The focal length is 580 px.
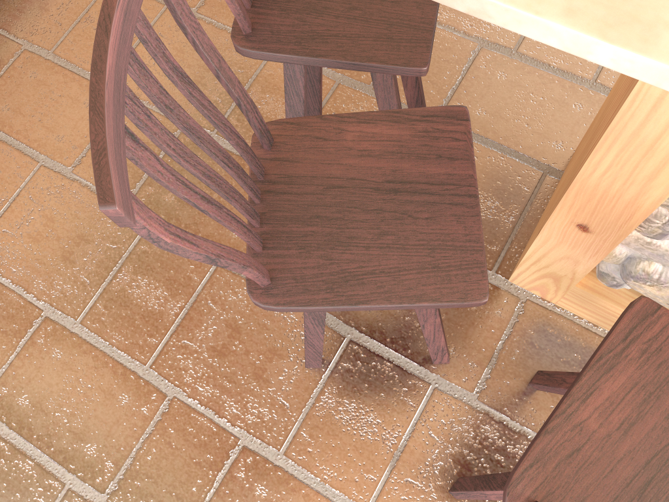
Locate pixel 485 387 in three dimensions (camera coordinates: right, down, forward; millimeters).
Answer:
(458, 412, 1754)

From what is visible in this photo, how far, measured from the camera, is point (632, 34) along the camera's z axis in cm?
66

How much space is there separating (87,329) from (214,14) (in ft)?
4.35

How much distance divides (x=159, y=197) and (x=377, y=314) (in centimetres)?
89

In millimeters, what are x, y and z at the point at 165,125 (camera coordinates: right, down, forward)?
(-636, -473, 2180)

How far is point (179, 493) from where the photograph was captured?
173 cm

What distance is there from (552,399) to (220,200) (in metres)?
1.27

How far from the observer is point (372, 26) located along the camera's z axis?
3.91ft

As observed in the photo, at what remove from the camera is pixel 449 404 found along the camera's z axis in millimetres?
1748

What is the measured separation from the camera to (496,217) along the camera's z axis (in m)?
1.93

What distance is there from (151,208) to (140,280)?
0.88 feet

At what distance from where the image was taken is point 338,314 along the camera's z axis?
1873mm

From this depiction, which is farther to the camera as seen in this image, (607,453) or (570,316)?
(570,316)

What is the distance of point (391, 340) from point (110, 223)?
3.53ft

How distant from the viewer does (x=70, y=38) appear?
93.1 inches

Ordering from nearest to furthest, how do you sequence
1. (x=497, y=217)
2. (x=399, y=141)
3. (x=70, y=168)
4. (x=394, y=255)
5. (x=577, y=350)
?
1. (x=394, y=255)
2. (x=399, y=141)
3. (x=577, y=350)
4. (x=497, y=217)
5. (x=70, y=168)

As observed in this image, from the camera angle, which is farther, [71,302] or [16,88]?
[16,88]

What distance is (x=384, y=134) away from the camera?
1.11 metres

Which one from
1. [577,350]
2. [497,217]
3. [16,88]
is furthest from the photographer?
[16,88]

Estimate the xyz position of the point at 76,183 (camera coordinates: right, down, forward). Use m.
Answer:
(-0.95, -0.25, 2.13)

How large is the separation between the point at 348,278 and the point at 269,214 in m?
0.19

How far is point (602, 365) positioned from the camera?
0.93m

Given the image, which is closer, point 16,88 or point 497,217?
point 497,217
